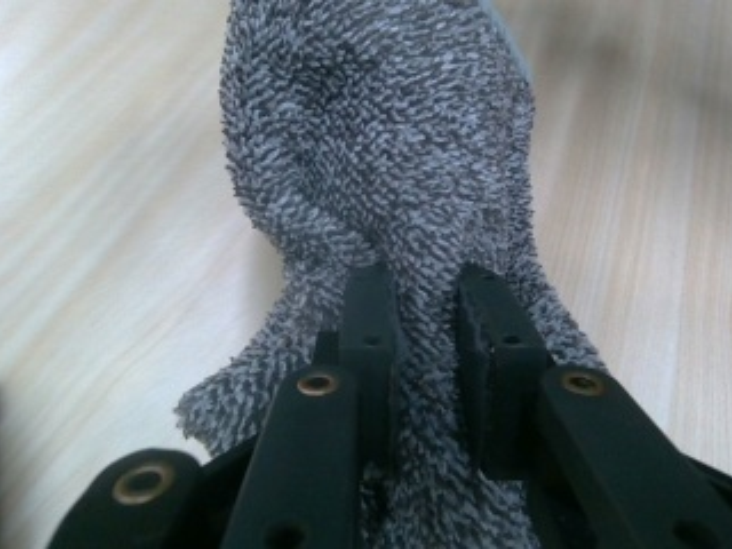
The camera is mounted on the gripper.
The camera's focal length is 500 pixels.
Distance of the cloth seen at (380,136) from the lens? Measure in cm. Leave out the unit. 8.9
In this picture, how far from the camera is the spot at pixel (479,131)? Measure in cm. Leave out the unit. 9.2
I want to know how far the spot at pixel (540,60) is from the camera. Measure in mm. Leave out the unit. 225
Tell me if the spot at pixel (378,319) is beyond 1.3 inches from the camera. Yes
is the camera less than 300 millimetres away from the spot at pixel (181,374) Yes
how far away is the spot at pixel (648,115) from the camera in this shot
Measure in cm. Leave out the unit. 22.3
